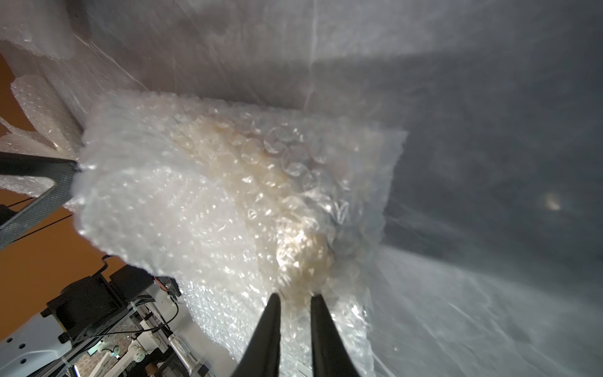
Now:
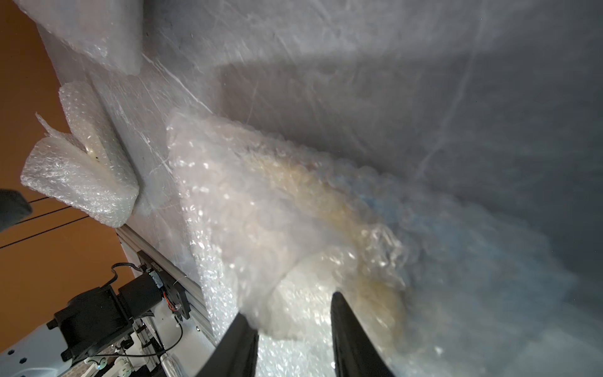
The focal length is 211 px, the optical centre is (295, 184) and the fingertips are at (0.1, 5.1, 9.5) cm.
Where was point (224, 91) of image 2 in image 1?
[151, 65]
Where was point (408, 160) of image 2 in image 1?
[294, 107]
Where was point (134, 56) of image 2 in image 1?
[63, 39]
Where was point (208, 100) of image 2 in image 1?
[140, 77]
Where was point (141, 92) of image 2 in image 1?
[87, 78]
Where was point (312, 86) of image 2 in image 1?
[214, 49]
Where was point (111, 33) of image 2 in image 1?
[29, 17]
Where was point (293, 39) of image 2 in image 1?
[189, 4]
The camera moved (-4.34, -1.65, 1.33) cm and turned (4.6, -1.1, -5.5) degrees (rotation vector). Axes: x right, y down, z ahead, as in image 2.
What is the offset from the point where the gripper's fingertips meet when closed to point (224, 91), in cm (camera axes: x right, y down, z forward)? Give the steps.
In image 1: (151, 65)
Lens distortion: small
Without the rotation = (151, 65) rotated by (-4.6, 1.1, 5.5) degrees = (173, 76)
Parallax in x = 173 - 224 = -51 px
Pixels from centre = 173 - 295 = -122 px
Depth = (focal length * move right - pixels from centre * move ahead) / parallax = (211 * (-4.34) - (-122) * 1.33) / (-51) = (-915.74 - (-162.26)) / (-51) = -753.48 / (-51) = 14.8 cm
Right of the camera ~ -5.0 cm
Down from the camera ~ -6.1 cm
From the fingertips = (right, down, depth) - fingertips = (-5.0, -6.1, 14.8) - (0.1, 5.1, 9.5) = (-5.1, -11.2, 5.3) cm
Is that point where the fingertips would close? no
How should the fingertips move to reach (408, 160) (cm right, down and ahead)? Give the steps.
In image 1: (294, 107)
Lens distortion: small
Without the rotation = (294, 107) rotated by (-4.6, 1.1, 5.5) degrees = (304, 126)
Parallax in x = 304 - 408 = -104 px
Pixels from centre = 304 - 295 = 9 px
Depth = (focal length * move right - pixels from centre * move ahead) / parallax = (211 * (-4.34) - 9 * 1.33) / (-104) = (-915.74 - 11.97) / (-104) = -927.71 / (-104) = 8.9 cm
Right of the camera = (x - centre x) * depth / focal length = (408 - 295) * 8.9 / 211 = 4.8 cm
Down from the camera = (y - centre y) * depth / focal length = (160 - 184) * 8.9 / 211 = -1.0 cm
From the fingertips = (right, down, depth) - fingertips = (4.8, -1.0, 8.9) - (0.1, 5.1, 9.5) = (4.7, -6.1, -0.6) cm
Is that point where the fingertips would close? no
